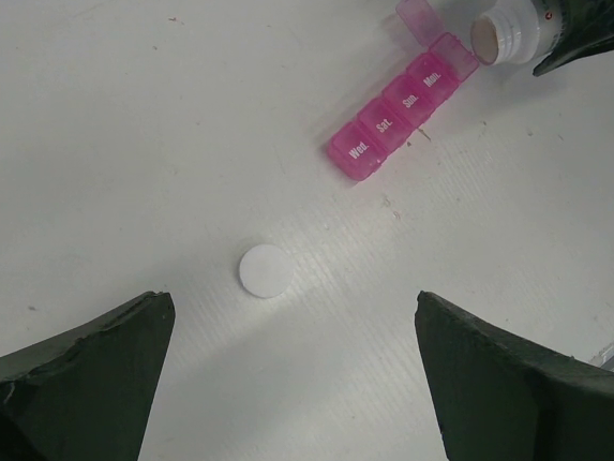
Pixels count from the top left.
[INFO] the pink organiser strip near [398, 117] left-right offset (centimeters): right by 7.8
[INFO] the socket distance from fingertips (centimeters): socket not visible
